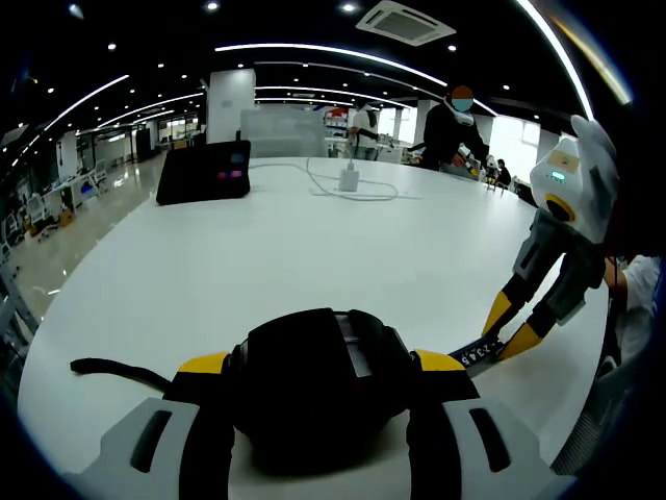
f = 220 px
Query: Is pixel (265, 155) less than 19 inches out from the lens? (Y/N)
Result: N
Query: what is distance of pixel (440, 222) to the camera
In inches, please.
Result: approx. 17.1 inches
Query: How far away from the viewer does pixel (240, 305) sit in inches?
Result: approx. 7.7 inches
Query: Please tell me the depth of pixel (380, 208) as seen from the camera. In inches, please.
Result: approx. 17.9 inches
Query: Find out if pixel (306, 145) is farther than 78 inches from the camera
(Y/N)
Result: N
